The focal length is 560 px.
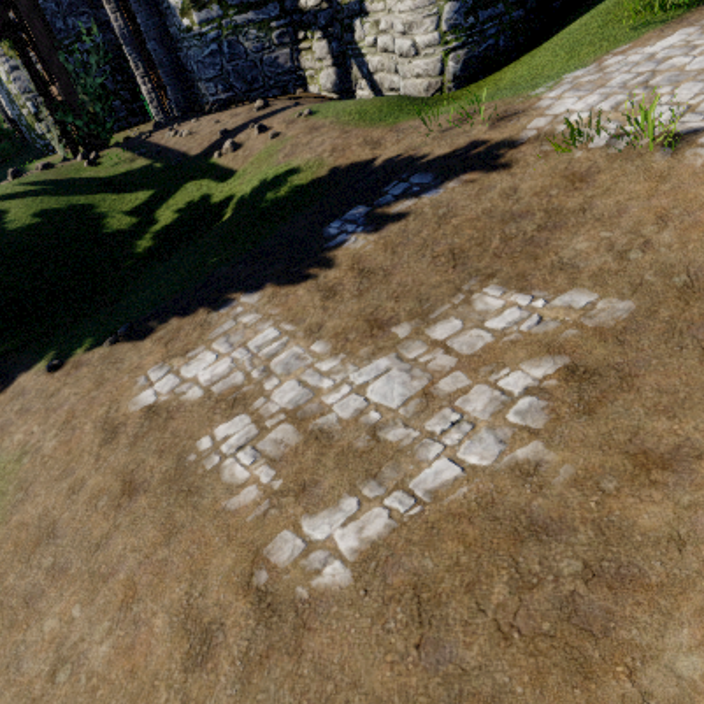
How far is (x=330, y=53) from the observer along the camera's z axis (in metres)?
13.8

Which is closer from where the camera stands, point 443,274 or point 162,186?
point 443,274

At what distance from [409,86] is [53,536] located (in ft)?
34.1

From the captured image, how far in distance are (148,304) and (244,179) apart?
12.2 feet

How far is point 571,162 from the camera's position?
6.56m

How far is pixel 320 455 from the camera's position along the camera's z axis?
4.37 m

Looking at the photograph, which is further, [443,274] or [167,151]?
[167,151]

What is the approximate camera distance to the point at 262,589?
351 cm

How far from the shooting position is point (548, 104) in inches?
304

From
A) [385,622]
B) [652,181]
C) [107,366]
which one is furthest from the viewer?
[107,366]

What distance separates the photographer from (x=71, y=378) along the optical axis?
653 cm

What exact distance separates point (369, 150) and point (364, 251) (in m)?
3.14

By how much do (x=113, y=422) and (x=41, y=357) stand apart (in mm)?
2676

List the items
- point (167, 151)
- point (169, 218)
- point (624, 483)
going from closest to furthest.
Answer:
point (624, 483) → point (169, 218) → point (167, 151)

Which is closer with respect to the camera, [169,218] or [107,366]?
[107,366]

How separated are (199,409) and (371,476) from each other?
209 centimetres

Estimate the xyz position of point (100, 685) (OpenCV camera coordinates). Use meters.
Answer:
(-1.60, 2.12, 3.34)

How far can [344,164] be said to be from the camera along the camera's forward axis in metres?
9.07

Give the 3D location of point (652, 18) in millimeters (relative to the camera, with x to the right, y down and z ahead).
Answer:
(4459, -5022, 9221)

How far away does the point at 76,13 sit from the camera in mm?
21019

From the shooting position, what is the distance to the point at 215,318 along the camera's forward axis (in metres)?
6.65

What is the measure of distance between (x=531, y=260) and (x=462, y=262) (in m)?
0.67

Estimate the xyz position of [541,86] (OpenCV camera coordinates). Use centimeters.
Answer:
(261, -372, 839)
